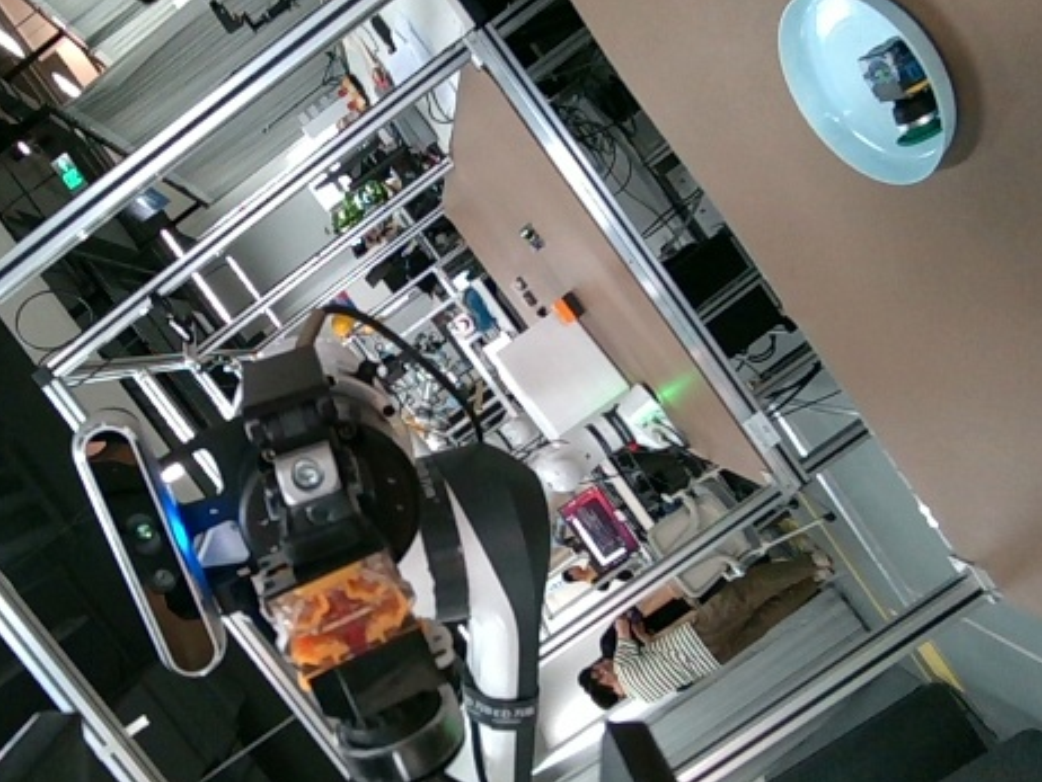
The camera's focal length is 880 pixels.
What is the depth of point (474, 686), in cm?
54.0
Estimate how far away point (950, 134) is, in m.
0.66
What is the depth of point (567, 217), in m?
2.08
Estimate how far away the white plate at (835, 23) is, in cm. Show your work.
True size ≈ 17.9 cm
Opposite edges: (791, 2), (942, 154)
Size in the image = √((942 − 791)² + (154 − 2)²) = 214 px
Depth = focal length × true size / size in the image = 880 × 17.9 / 214 = 73.6 cm
